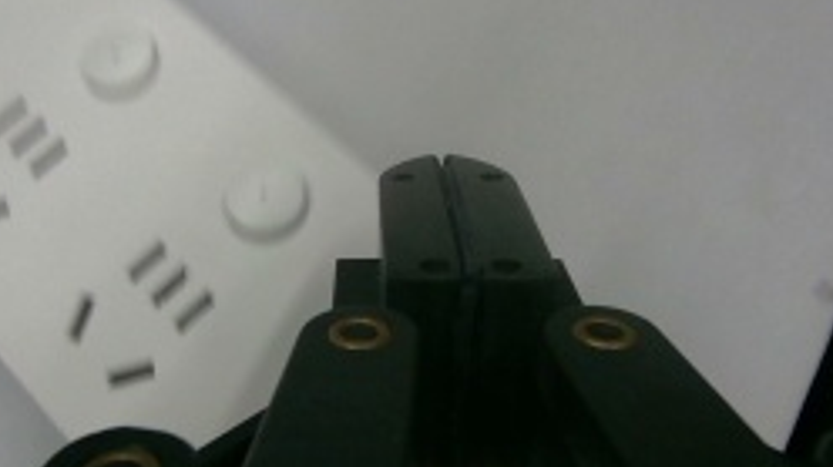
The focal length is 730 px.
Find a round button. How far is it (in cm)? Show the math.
Position in the image: (267, 196)
Edge pixels: (226, 204), (307, 204)
Size in the image = 307 − 226 = 81 px
Actual size ≈ 1.4 cm
Depth = focal length × actual size ÷ size in the image = 730 × 1.4 ÷ 81 = 12.6 cm
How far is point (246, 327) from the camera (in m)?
0.124
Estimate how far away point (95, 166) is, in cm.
13.5
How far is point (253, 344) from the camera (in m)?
0.123
